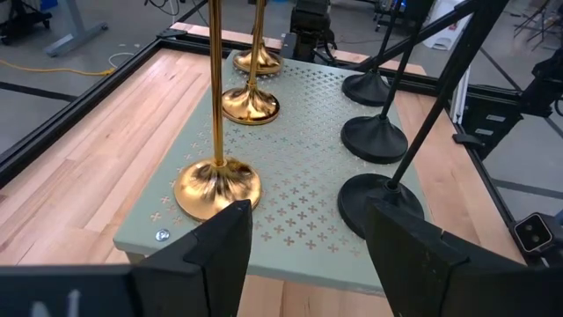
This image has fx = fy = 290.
Operator: How far must the end effector move forward until its tips are level with the black holder seen at (374, 139)? In inches, please.
Robot: Close to 7.0 in.
Operator: Looking at the image, how far left or right of the fingertips is the black holder seen at (374, 139)? In inches, please.
Robot: I'd say 3.1 in to the right.
